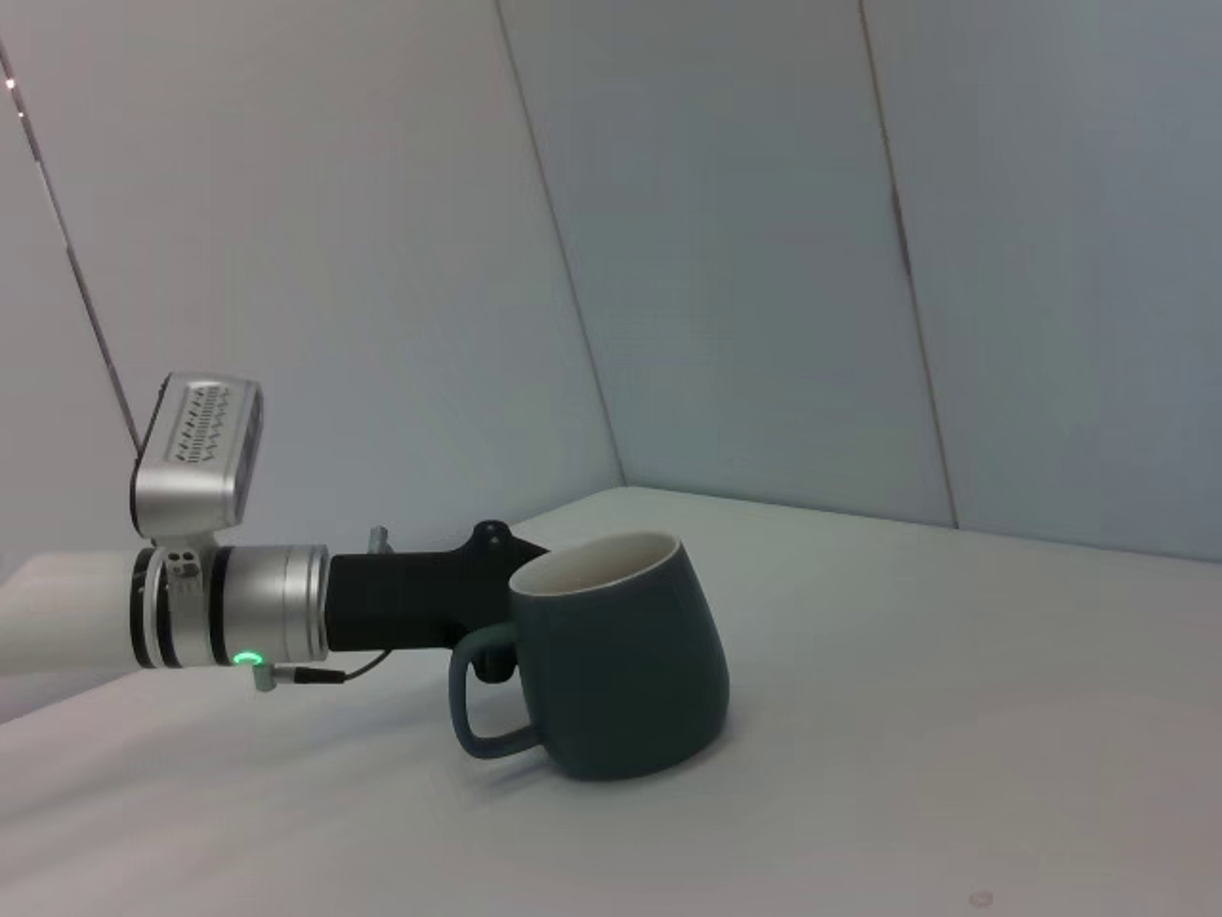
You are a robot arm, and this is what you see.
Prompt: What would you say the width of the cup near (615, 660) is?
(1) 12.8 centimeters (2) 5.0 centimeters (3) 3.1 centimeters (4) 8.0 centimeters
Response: (1) 12.8 centimeters

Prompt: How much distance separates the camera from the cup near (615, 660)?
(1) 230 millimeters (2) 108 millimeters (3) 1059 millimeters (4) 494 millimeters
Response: (4) 494 millimeters

